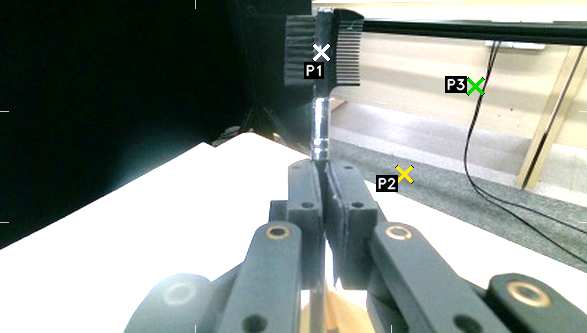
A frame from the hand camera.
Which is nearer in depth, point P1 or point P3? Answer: Going with point P1.
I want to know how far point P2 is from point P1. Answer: Just about 1.427 m.
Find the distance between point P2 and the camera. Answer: Point P2 sits about 1.426 m away.
